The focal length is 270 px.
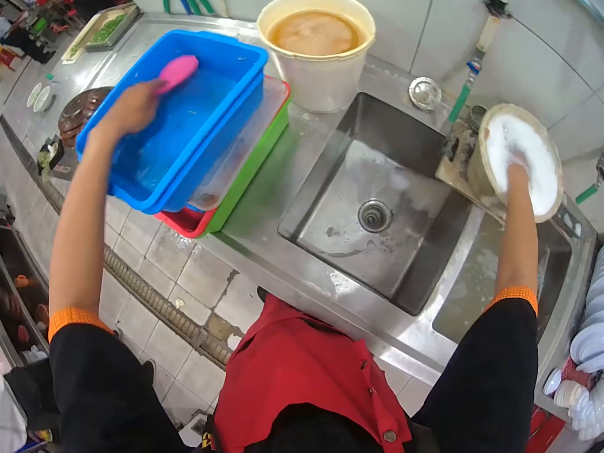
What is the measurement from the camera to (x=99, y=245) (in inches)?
10.33

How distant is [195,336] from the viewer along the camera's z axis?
1.509 meters

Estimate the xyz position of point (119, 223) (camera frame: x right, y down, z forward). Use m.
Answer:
(-1.291, -0.032, 1.616)

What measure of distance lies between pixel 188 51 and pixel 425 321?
77.0cm

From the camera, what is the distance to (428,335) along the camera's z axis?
57.0 cm

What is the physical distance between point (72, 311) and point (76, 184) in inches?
5.87

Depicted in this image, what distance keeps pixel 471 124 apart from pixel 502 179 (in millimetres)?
252

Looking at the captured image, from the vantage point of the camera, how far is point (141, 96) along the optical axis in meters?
0.306

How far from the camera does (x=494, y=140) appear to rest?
436 mm

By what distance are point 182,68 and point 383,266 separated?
0.826 m

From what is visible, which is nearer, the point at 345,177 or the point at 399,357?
the point at 399,357

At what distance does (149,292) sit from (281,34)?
1.700m

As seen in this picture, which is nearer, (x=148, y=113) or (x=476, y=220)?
(x=148, y=113)

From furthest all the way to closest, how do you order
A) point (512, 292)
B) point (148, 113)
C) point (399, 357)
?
1. point (399, 357)
2. point (148, 113)
3. point (512, 292)

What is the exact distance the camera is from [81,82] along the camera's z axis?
0.789 metres

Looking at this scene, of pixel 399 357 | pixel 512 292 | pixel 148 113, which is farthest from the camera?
pixel 399 357

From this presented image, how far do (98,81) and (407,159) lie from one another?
1307 millimetres

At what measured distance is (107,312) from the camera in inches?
61.44

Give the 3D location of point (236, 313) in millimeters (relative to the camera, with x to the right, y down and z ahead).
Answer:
(-369, 498, 1463)

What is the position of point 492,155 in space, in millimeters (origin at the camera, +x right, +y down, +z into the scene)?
(384, -144, 434)

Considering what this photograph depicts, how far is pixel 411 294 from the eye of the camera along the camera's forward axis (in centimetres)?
81.6

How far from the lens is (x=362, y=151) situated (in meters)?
0.959

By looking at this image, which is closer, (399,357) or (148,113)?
(148,113)
